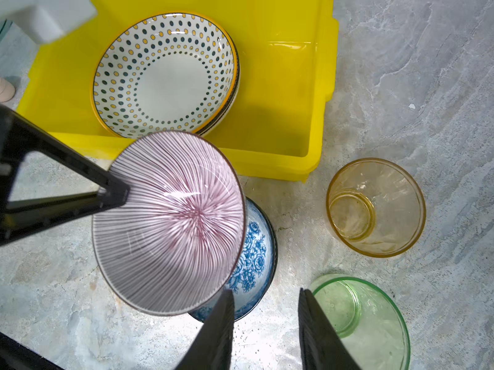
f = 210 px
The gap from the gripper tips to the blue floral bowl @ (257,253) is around 0.109 m.
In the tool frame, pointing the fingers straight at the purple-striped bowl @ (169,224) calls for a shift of 0.080 m left and 0.023 m down.
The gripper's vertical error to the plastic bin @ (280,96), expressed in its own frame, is 0.054 m up.
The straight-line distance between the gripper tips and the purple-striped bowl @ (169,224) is 0.117 m.
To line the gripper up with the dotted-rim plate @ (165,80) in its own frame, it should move 0.147 m left and 0.074 m up.
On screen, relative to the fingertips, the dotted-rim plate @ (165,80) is higher.
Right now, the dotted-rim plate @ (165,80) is 0.333 m from the gripper tips.
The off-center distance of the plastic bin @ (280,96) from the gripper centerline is 0.028 m right.
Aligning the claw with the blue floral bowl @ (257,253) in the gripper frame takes 0.006 m left and 0.061 m down.
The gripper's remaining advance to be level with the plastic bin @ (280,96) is 0.278 m.
